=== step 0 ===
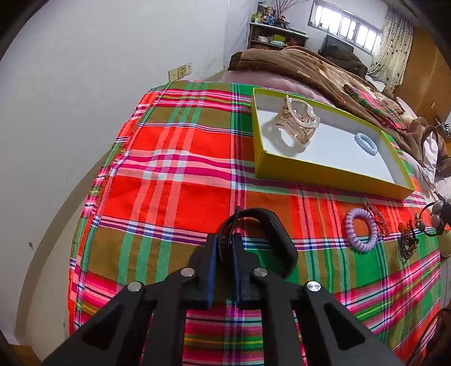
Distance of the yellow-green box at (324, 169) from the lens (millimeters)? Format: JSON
{"result_mm": 141}

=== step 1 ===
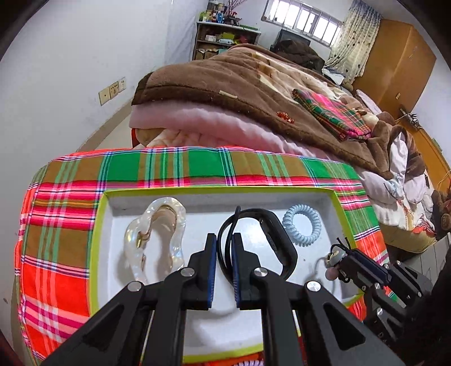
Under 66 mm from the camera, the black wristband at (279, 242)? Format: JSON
{"result": false}

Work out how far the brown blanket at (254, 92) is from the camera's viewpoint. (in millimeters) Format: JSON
{"result_mm": 387}

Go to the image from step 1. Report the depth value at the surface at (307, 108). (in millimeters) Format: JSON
{"result_mm": 519}

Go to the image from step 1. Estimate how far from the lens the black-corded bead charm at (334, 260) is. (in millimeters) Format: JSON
{"result_mm": 138}

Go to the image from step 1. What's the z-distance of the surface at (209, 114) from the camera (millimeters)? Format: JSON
{"result_mm": 321}

